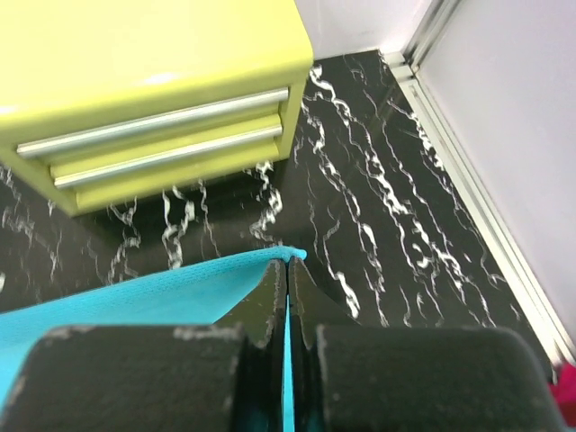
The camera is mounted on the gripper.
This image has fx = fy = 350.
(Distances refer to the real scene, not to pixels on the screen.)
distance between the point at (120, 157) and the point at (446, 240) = 0.403 meters
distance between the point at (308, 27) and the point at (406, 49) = 0.206 meters
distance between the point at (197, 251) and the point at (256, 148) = 0.145 meters
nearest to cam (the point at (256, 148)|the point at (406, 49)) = the point at (256, 148)
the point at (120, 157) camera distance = 0.354 meters
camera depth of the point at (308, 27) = 0.474 meters
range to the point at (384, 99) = 0.530 meters
